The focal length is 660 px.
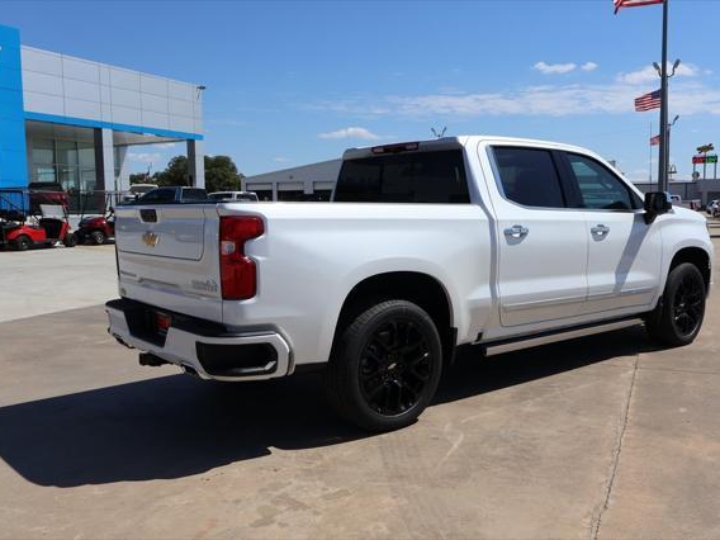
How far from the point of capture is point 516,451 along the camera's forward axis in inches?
158

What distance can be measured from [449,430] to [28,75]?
35065 millimetres

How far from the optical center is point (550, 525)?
3.12 m

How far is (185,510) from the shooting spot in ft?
11.0

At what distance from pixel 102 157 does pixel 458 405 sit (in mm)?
36360

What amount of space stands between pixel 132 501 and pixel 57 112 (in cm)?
3552

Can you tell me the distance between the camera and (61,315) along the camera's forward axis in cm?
934

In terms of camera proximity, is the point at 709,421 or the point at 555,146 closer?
the point at 709,421

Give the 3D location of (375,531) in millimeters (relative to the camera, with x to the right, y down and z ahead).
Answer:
(75, 1229, 3097)

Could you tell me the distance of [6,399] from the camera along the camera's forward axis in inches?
212

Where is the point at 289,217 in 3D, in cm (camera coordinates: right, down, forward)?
(-40, -30, 374)

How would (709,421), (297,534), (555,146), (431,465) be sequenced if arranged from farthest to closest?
(555,146), (709,421), (431,465), (297,534)

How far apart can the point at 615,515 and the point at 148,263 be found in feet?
10.6

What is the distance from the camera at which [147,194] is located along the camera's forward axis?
2460cm

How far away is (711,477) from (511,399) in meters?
1.63

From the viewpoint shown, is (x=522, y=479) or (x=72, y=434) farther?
(x=72, y=434)

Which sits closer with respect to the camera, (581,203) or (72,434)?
(72,434)

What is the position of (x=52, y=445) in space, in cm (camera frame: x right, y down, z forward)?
(-200, 114, 435)

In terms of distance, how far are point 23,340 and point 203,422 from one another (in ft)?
13.1

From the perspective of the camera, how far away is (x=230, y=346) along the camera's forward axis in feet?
11.9

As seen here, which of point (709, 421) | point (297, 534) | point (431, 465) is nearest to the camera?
point (297, 534)

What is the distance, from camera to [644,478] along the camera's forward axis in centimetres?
362

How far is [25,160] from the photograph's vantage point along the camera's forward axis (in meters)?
33.8
